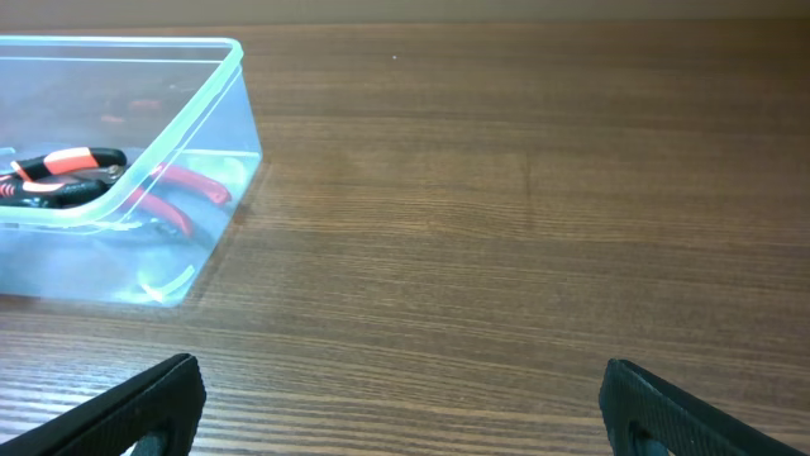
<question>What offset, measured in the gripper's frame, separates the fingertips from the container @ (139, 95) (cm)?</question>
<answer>23 cm to the left, then 3 cm up, then 29 cm forward</answer>
